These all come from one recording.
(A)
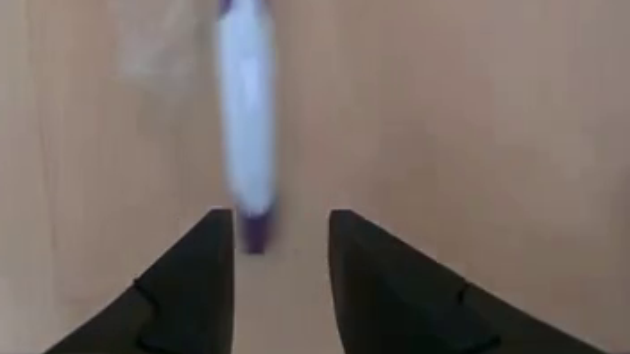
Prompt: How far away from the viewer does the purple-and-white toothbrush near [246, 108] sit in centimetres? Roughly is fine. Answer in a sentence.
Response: It's about 15 centimeters away.

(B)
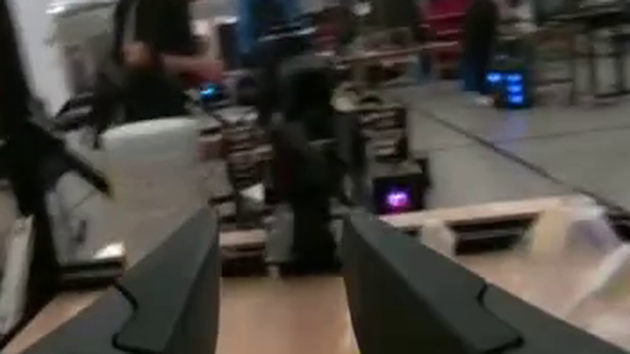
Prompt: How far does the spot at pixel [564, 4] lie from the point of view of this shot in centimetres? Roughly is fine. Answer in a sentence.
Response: It's 591 centimeters away.

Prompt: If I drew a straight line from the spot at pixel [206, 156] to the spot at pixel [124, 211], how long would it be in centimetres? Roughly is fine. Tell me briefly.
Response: Just about 11 centimeters.

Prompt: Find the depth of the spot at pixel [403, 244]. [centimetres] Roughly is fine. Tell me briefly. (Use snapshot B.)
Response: Estimated at 9 centimeters.

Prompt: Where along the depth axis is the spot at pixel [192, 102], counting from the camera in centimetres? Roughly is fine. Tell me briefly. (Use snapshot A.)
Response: Roughly 16 centimeters.

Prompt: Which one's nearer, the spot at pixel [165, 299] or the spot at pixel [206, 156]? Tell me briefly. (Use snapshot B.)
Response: Looks like the spot at pixel [165, 299].

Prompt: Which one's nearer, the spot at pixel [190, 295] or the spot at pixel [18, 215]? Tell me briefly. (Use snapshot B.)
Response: Going with the spot at pixel [190, 295].

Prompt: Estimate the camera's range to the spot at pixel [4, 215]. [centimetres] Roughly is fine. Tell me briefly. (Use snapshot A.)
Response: Roughly 17 centimeters from the viewpoint.

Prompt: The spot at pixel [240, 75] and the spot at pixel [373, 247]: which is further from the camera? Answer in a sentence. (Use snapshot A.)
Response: The spot at pixel [240, 75] is the more distant one.

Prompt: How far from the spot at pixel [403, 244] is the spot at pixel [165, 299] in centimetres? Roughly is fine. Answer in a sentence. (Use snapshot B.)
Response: It's about 4 centimeters.

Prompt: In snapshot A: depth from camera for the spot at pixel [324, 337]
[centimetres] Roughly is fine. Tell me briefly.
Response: 15 centimeters from the camera.

